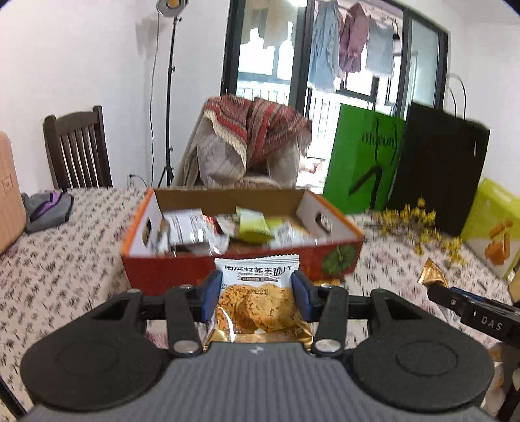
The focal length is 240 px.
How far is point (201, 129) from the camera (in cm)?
110.3
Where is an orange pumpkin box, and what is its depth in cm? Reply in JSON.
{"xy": [224, 269], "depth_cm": 14.1}
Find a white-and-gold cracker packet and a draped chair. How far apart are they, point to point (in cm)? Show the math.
White-and-gold cracker packet: at (258, 302), depth ≈ 12.9 cm
Draped chair: at (250, 139), depth ≈ 105.9 cm
Gap in the image plane ≈ 39.4 cm
Depth gap = 105.9 − 12.9 = 93.0 cm
Straight-line distance = √(gap in the image plane² + depth gap²) = √(39.4² + 93.0²) = 101.0 cm
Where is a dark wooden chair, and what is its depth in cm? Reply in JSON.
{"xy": [76, 149], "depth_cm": 74.3}
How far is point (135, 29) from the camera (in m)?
1.062
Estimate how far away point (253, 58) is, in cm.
240.6
